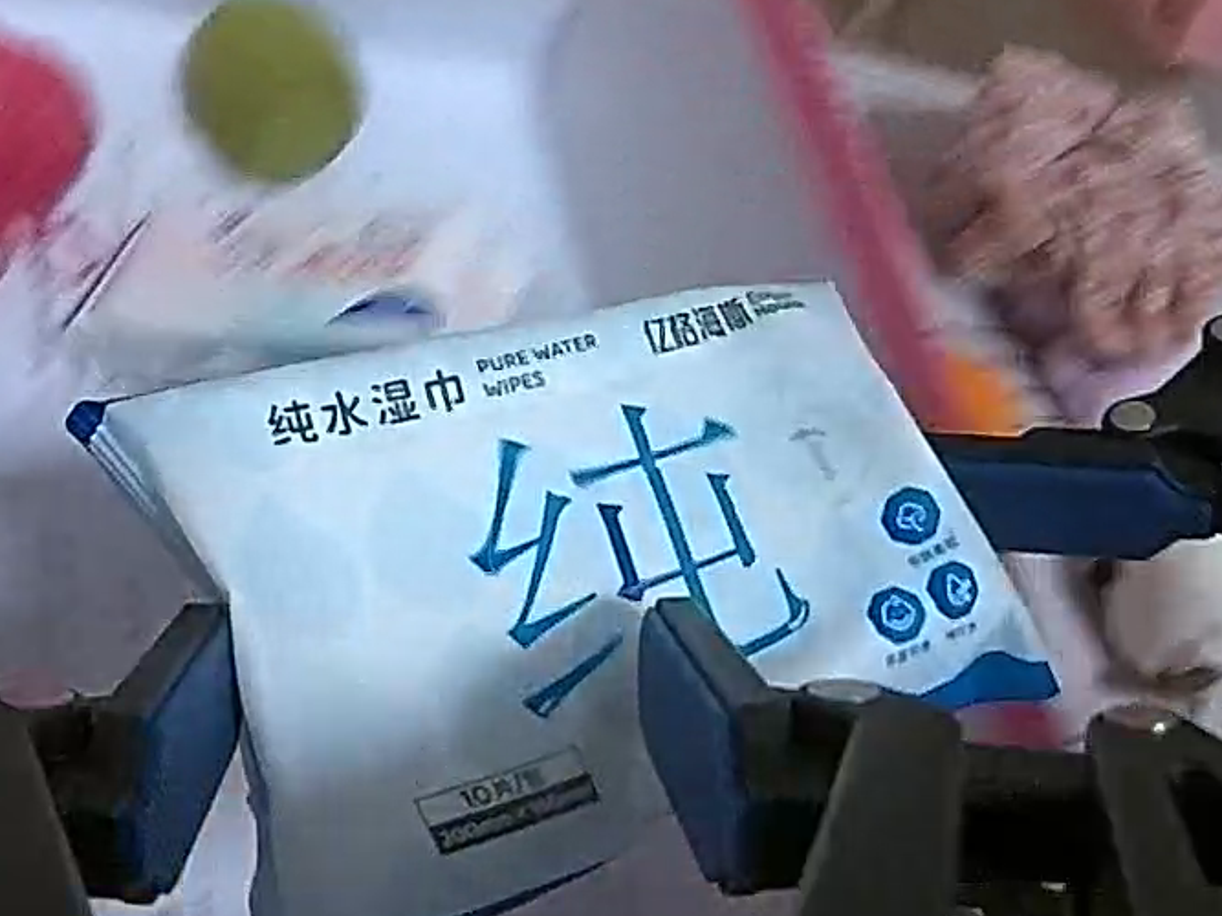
Of the floral pink cloth located at 1074,196 and the green ball, the narrower object in reality is the green ball.
the depth move for the wet wipes pack to reach the floral pink cloth located at 1074,196, relative to the camera, is farther
toward the wet wipes pack, the camera-relative depth direction for the green ball: closer
